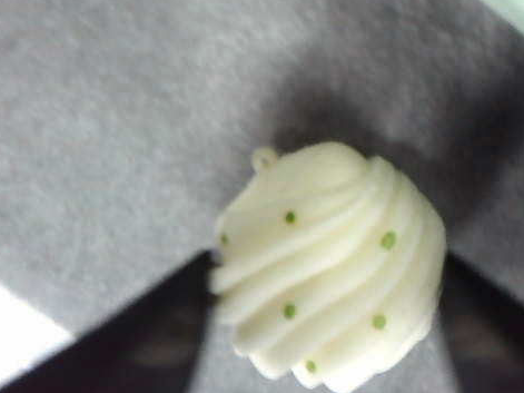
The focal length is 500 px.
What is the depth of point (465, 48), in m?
0.108
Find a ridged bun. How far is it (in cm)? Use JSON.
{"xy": [330, 263], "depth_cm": 9.8}
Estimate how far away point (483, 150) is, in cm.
11.4
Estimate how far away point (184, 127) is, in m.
0.122
